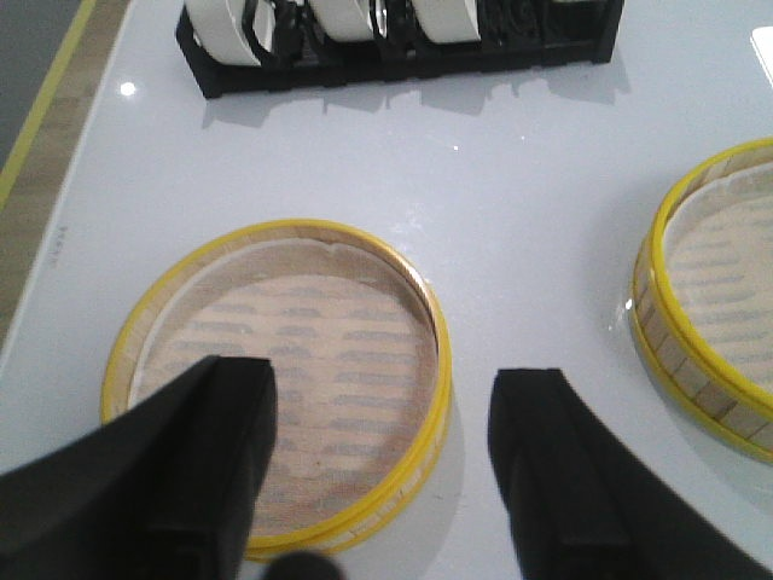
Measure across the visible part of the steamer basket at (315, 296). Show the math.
Actual span ≈ 22.5 cm
Edges: (175, 265), (416, 492)
Span in pixels = √((416 - 175)² + (492 - 265)²) = 331 px
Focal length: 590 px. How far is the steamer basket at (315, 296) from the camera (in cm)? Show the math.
Distance from the camera = focal length · actual span / span in pixels = 590 · 22.5 / 331 = 40.1 cm
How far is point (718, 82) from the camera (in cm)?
53.2
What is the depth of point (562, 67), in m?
0.57
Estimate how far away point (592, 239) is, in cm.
46.2
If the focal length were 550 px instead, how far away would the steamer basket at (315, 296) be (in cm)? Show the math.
Distance from the camera = focal length · actual span / span in pixels = 550 · 22.5 / 331 = 37.4 cm
